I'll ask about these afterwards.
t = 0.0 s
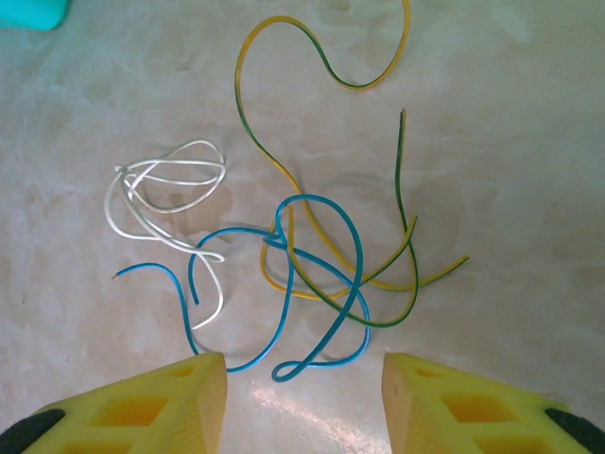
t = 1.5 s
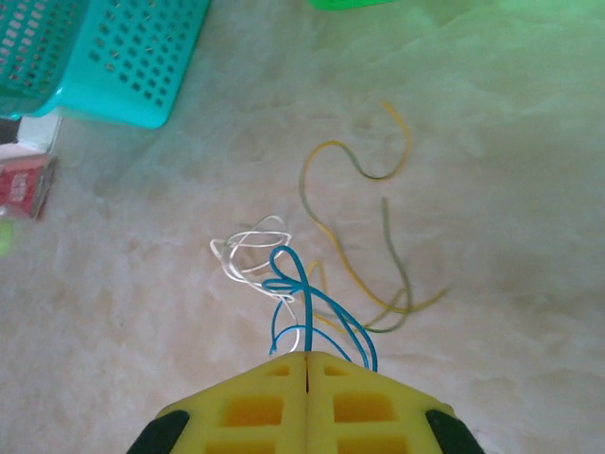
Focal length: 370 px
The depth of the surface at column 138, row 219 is thirty-four centimetres.
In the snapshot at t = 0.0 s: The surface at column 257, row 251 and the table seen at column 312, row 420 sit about seven centimetres from each other.
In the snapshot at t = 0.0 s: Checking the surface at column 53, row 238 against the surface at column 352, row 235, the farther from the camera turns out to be the surface at column 53, row 238.
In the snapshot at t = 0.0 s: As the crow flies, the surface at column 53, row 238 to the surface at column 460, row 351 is twenty-four centimetres.
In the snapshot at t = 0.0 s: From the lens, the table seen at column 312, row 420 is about fourteen centimetres away.
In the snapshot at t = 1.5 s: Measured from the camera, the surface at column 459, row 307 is nineteen centimetres away.
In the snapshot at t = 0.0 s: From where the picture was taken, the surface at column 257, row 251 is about sixteen centimetres away.
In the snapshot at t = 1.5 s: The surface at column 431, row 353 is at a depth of nineteen centimetres.
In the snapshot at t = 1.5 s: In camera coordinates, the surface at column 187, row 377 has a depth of twenty-seven centimetres.
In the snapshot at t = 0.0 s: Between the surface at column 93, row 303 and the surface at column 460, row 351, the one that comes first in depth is the surface at column 460, row 351.
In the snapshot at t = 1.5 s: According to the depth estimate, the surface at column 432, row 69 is twenty-two centimetres from the camera.
